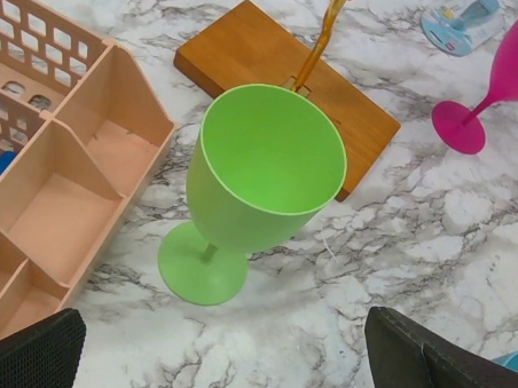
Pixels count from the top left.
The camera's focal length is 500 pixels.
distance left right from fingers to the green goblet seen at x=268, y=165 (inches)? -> Right 0.9 inches.
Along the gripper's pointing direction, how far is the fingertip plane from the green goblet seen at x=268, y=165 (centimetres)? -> 17.4 centimetres.
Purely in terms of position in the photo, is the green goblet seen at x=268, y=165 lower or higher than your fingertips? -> Higher.
